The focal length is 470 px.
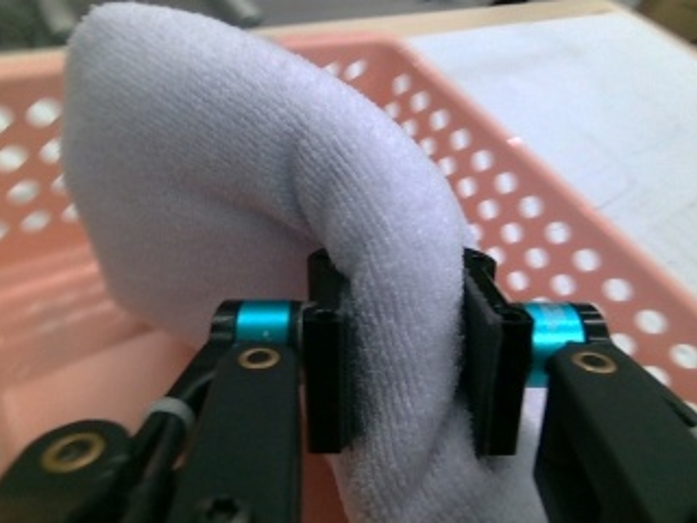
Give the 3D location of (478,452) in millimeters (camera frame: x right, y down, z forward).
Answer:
(22, 33, 81)

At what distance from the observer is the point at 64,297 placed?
0.200m

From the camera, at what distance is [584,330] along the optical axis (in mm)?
80

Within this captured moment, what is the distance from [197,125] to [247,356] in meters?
0.047

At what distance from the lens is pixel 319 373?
0.254 ft

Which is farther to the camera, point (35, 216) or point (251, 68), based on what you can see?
point (35, 216)

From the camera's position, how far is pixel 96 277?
0.210 metres

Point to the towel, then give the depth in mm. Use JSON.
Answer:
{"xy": [249, 173], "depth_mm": 92}

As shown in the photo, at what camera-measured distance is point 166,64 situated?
3.53 inches

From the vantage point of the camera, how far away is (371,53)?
0.228 meters

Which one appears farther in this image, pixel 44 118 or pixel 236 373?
pixel 44 118

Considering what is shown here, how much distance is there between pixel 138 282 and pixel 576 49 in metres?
0.525

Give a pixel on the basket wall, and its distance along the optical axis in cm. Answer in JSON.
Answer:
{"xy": [587, 251], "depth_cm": 18.1}

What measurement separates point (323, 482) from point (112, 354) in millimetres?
97

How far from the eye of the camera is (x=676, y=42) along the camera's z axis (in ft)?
1.940

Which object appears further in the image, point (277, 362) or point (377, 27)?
point (377, 27)

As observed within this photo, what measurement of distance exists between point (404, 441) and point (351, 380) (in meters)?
0.013

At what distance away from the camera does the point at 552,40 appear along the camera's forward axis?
19.72 inches

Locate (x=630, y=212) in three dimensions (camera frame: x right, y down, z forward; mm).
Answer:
(198, -34, 328)
